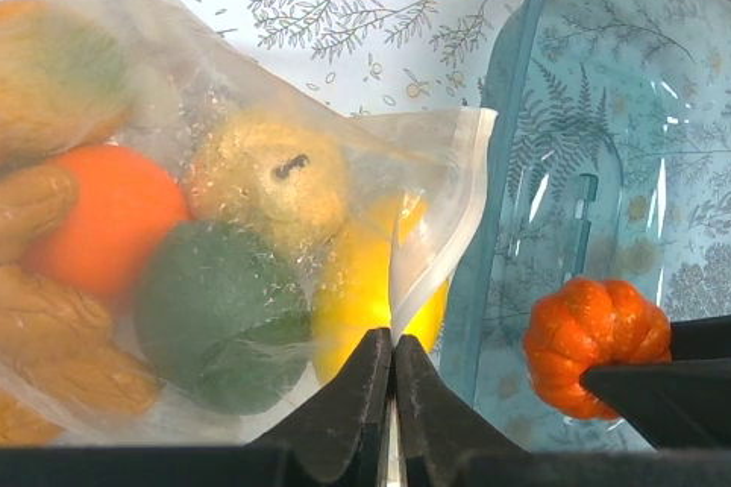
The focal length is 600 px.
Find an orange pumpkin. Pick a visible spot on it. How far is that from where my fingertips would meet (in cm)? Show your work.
Where the fingertips would meet: at (392, 346), depth ~ 14.9 cm
Orange pumpkin: at (596, 322), depth ~ 30.7 cm
Ahead = object depth - fingertip depth = 30.7 - 14.9 = 15.8 cm
Right of the fingertips ~ 10.4 cm
Down from the fingertips ~ 0.7 cm
Distance = sqrt(ahead**2 + right**2 + down**2) = sqrt(15.8**2 + 10.4**2 + 0.7**2) = 18.9 cm
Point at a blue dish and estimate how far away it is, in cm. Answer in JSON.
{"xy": [643, 87], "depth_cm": 44.9}
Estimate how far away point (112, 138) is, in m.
0.249
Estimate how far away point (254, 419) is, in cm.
24.8
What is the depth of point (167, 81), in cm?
28.0
